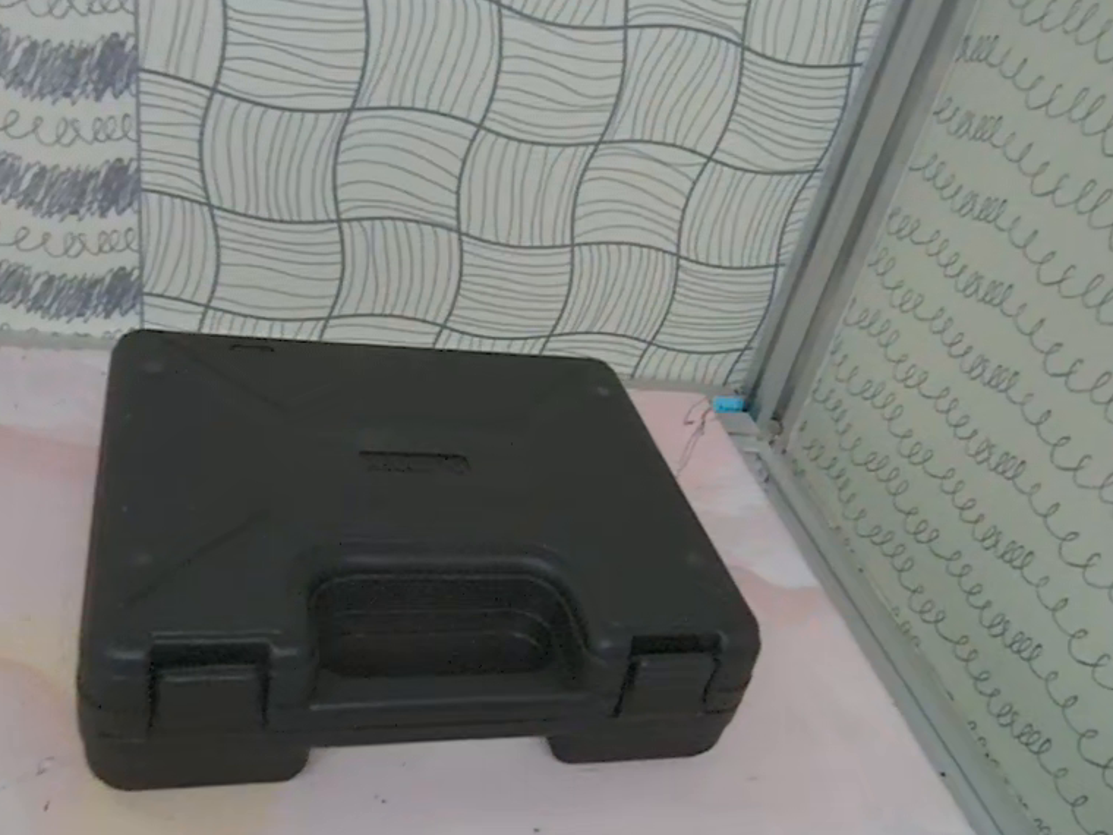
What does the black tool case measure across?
22.7cm
